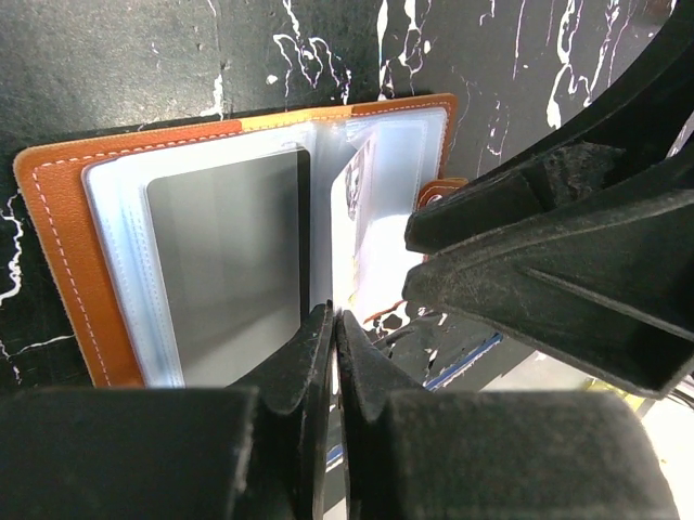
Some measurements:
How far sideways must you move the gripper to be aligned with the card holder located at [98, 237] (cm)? Left: 6.1 cm.
